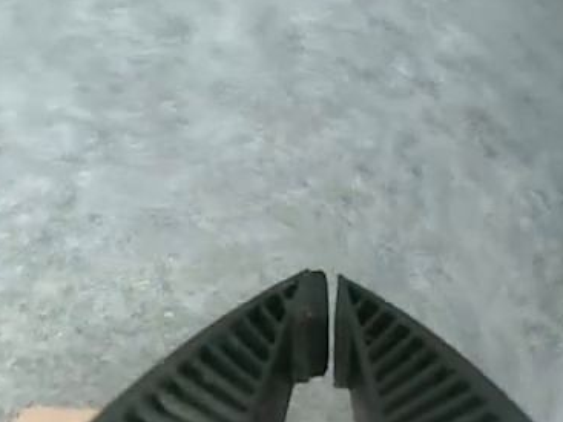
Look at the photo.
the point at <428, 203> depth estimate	24.6 cm.
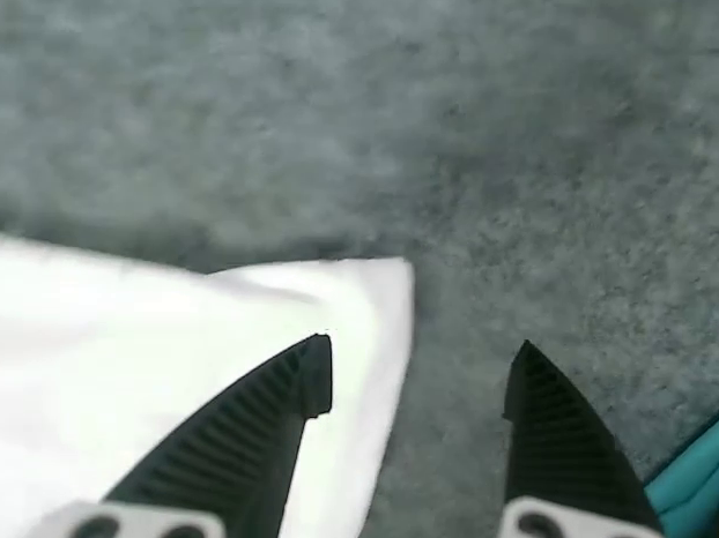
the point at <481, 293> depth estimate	18.2 cm.
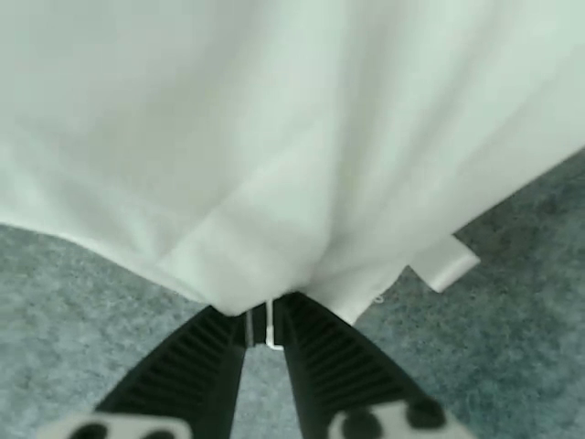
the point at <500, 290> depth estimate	14.4 cm.
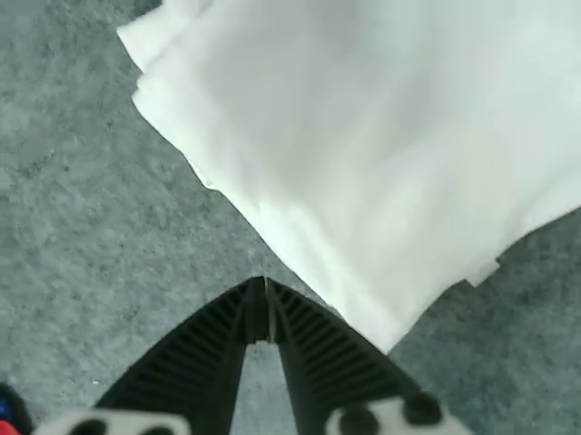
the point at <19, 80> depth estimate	16.5 cm.
